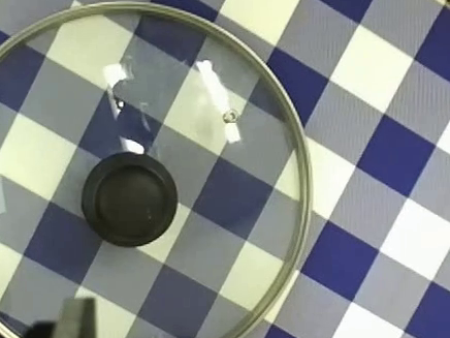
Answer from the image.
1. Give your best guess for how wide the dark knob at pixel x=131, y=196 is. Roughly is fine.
2 inches
